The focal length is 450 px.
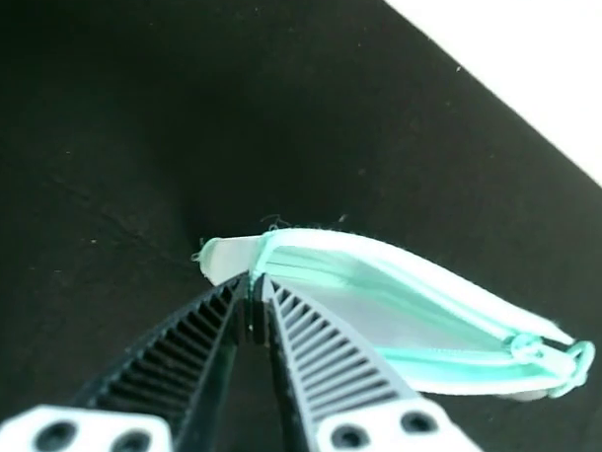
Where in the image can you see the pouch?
[404, 316]

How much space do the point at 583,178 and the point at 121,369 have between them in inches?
16.59

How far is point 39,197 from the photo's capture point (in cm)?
26.7

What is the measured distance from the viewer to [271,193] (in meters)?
0.315

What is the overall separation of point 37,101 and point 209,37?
4.64 inches

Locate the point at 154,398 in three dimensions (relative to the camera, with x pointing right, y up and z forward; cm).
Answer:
(-2.8, -3.2, 8.4)

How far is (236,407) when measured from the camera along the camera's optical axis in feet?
0.976

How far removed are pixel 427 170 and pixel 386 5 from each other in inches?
5.08

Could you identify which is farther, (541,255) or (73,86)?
(541,255)

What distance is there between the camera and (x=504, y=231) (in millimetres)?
370

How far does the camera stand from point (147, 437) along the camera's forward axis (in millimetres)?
71

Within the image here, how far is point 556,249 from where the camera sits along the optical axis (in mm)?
386

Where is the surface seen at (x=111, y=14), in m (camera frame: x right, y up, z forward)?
(-0.123, 0.137, 0.284)

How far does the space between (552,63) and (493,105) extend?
68mm

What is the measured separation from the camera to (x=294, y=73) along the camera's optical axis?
1.055 feet

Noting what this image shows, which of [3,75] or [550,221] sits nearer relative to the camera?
[3,75]

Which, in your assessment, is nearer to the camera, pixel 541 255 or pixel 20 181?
pixel 20 181

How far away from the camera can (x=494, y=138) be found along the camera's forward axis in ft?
1.212
